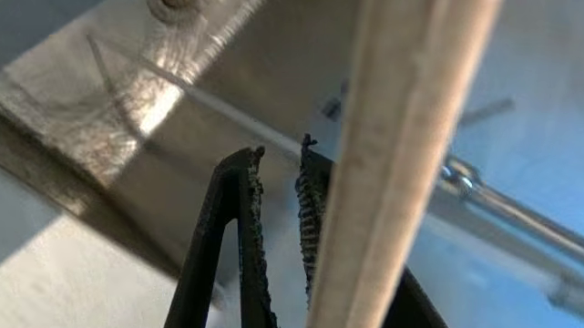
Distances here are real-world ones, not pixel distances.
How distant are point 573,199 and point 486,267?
11.5cm

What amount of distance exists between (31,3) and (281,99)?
279 mm

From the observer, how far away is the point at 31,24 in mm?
485

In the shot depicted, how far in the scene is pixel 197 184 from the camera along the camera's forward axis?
24.58 inches

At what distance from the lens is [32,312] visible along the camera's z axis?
340 millimetres

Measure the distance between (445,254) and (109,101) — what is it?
39.4 cm

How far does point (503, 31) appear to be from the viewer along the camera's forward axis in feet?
2.441

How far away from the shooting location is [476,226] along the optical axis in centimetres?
65.6

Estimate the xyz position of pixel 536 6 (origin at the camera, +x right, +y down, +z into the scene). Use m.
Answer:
(0.294, -0.191, 0.758)

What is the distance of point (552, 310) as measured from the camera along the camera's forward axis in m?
0.608

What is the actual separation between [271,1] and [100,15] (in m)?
0.230

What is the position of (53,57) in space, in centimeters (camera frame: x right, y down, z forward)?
(-21.8, -9.7, 51.7)

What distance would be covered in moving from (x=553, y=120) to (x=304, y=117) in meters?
0.281

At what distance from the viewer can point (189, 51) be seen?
65.9cm

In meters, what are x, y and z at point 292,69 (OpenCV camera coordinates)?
(-0.001, -0.104, 0.665)

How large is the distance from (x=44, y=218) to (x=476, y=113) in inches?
21.02

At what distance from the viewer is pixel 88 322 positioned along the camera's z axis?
389mm

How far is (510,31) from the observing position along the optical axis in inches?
29.52
